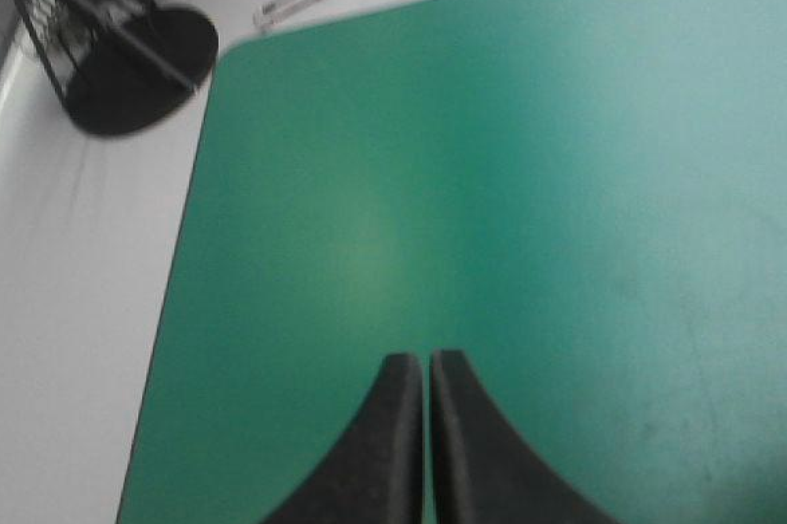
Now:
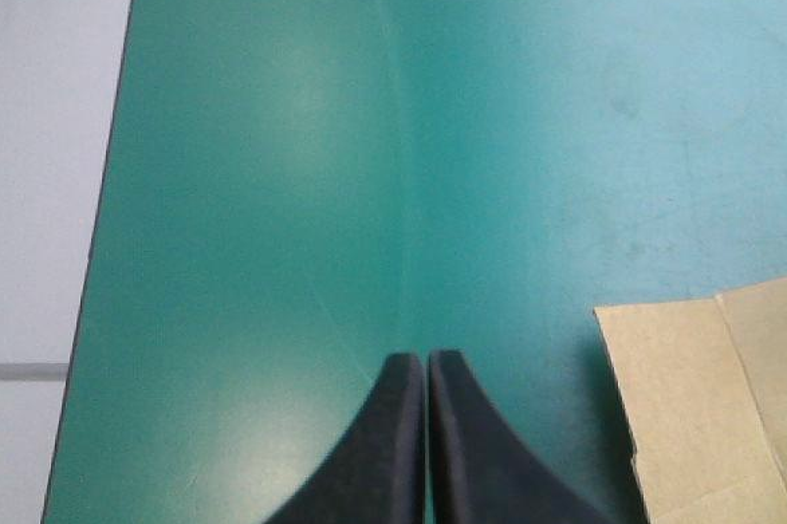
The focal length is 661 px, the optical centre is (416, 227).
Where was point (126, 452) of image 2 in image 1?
out of view
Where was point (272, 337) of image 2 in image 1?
out of view
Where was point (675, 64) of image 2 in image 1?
[669, 242]
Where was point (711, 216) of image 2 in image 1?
[722, 393]
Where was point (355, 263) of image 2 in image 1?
hidden
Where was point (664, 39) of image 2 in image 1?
[657, 218]
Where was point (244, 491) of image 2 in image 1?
out of view
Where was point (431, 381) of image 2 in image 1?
on the gripper
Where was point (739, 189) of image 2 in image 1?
[747, 364]
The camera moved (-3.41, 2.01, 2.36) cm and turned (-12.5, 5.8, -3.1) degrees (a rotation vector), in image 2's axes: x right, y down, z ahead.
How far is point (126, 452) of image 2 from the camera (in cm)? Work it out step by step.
Same point in image 1: out of view, so can't triangulate
Estimated depth ~ 35.6 cm
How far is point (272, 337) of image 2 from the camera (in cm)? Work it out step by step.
Same point in image 1: out of view, so can't triangulate
Estimated depth ~ 36.1 cm
